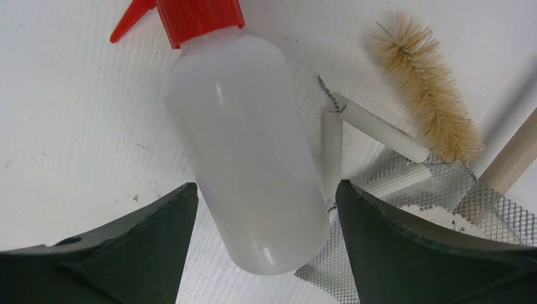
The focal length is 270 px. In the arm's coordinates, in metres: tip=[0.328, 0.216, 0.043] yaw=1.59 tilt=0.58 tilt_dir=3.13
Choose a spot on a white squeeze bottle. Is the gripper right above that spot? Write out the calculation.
White squeeze bottle: at (247, 140)
Going straight down, the gripper lands at: (266, 187)
Offset right in the picture: about -0.008 m
Offset up in the picture: about 0.032 m
Picture right, in the arm's axes = (cos(yaw), sin(yaw)) = (cos(1.59), sin(1.59)) = (-0.019, 1.000)
Picture up, in the arm's axes = (-sin(yaw), cos(yaw)) = (-1.000, -0.019)
Move = offset right * picture right + offset up * picture up = -0.008 * (-0.019, 1.000) + 0.032 * (-1.000, -0.019) = (-0.032, -0.009) m
Goal = tip + move = (0.328, 0.216) + (-0.032, -0.009) = (0.296, 0.207) m
Distance to move = sqrt((-0.032)^2 + (-0.009)^2) = 0.033 m
Lined up (within 0.02 m)? 0.033 >= 0.02, so no
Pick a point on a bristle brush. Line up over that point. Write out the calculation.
Bristle brush: at (425, 82)
Going straight down, the gripper lands at: (266, 187)
Offset right in the picture: about 0.084 m
Offset up in the picture: about 0.054 m
Picture right, in the arm's axes = (cos(yaw), sin(yaw)) = (cos(1.59), sin(1.59)) = (-0.019, 1.000)
Picture up, in the arm's axes = (-sin(yaw), cos(yaw)) = (-1.000, -0.019)
Move = offset right * picture right + offset up * picture up = 0.084 * (-0.019, 1.000) + 0.054 * (-1.000, -0.019) = (-0.056, 0.083) m
Goal = tip + move = (0.328, 0.216) + (-0.056, 0.083) = (0.272, 0.299) m
Distance to move = sqrt((-0.056)^2 + 0.083^2) = 0.100 m
Lined up already (within 0.02 m)? 0.100 >= 0.02, so no
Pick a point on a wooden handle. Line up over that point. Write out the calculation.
Wooden handle: at (506, 164)
Going straight down, the gripper lands at: (266, 187)
Offset right in the picture: about 0.138 m
Offset up in the picture: about 0.008 m
Picture right, in the arm's axes = (cos(yaw), sin(yaw)) = (cos(1.59), sin(1.59)) = (-0.019, 1.000)
Picture up, in the arm's axes = (-sin(yaw), cos(yaw)) = (-1.000, -0.019)
Move = offset right * picture right + offset up * picture up = 0.138 * (-0.019, 1.000) + 0.008 * (-1.000, -0.019) = (-0.011, 0.138) m
Goal = tip + move = (0.328, 0.216) + (-0.011, 0.138) = (0.317, 0.354) m
Distance to move = sqrt((-0.011)^2 + 0.138^2) = 0.138 m
Lined up already (within 0.02 m)? 0.138 >= 0.02, so no
